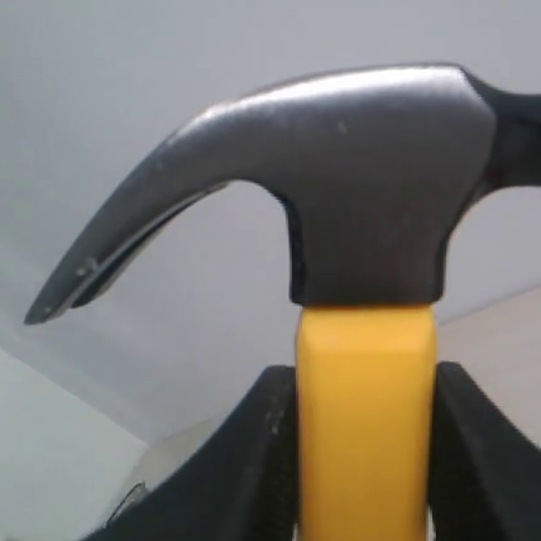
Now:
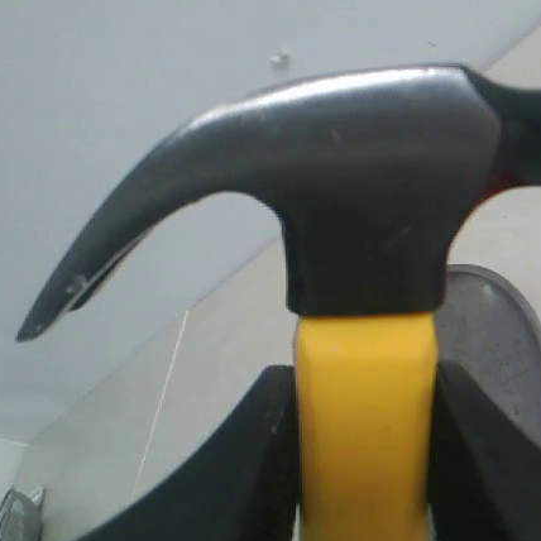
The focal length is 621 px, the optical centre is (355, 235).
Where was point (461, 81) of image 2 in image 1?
moved
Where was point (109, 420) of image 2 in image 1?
hidden
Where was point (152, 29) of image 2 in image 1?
hidden
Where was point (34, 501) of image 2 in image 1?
hidden
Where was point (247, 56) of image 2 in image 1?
hidden
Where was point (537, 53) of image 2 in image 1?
out of view
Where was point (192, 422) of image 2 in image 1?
hidden
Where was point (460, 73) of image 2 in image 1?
moved
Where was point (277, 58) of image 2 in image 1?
hidden
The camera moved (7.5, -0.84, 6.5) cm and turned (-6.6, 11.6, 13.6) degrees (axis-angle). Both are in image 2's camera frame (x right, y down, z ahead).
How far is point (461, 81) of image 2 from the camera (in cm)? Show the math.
Same point in image 1: it moved, so can't triangulate
Depth ≈ 8.0 cm
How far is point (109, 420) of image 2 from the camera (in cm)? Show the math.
Same point in image 1: hidden, so can't triangulate
Depth ≈ 104.6 cm
